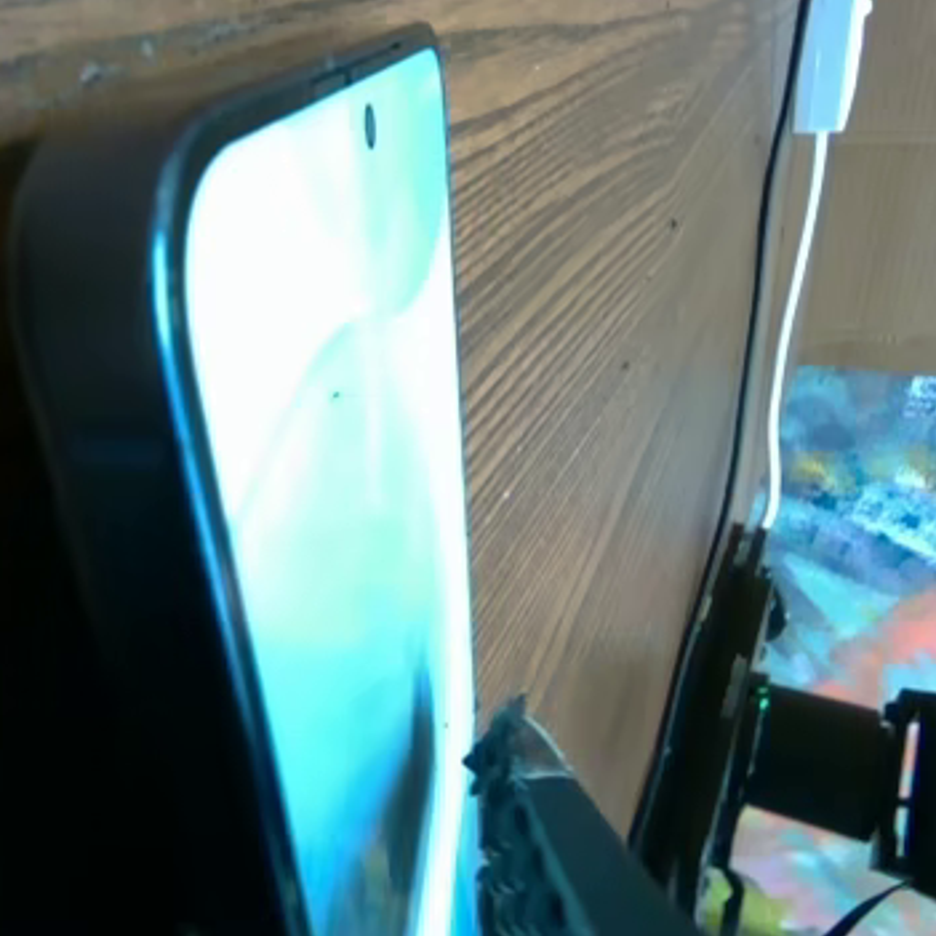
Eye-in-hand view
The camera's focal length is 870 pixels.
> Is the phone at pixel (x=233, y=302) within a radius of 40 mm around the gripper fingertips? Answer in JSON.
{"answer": false}
